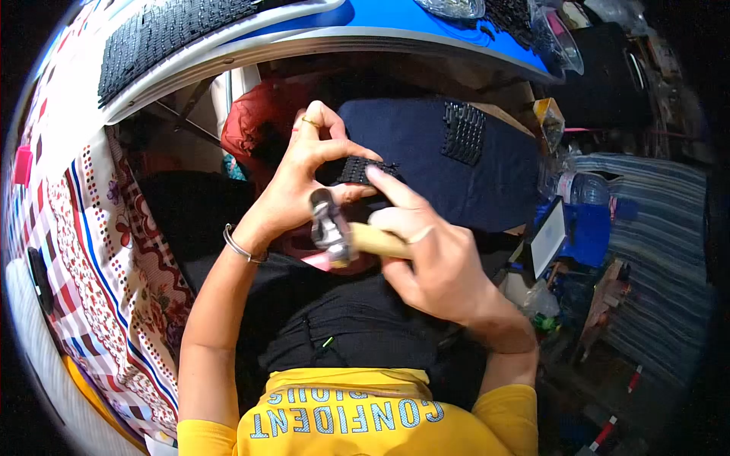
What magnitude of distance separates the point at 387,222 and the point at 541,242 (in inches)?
33.84

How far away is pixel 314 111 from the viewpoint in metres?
0.19

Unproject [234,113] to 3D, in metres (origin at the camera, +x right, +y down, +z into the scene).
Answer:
(-0.310, -0.278, 0.454)

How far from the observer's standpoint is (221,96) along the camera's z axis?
1.877 ft

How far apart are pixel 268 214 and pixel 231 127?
16.35 inches

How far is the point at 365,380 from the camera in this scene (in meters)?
0.27

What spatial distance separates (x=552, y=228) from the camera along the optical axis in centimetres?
73.0

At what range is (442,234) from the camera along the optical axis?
15.8 cm

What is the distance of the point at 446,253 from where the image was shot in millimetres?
154

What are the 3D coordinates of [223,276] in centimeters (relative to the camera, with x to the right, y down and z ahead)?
(-14.8, 5.1, 21.3)

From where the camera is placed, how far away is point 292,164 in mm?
186

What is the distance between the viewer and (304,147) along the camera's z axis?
18.9 centimetres

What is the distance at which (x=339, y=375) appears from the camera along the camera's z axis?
10.59 inches

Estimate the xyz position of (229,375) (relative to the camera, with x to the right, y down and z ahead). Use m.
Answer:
(-0.176, 0.192, 0.226)
